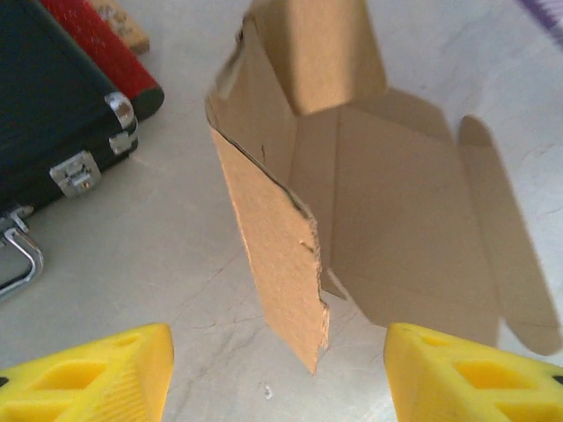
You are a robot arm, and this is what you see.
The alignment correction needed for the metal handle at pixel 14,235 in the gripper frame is 162mm left and 33mm down.
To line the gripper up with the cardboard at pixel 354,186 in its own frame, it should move 70mm right and 44mm down.
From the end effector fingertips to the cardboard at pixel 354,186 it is 237mm.
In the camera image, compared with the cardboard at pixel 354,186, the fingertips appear lower.
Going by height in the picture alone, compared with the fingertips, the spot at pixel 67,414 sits lower.
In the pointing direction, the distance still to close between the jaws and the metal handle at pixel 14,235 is 115mm.
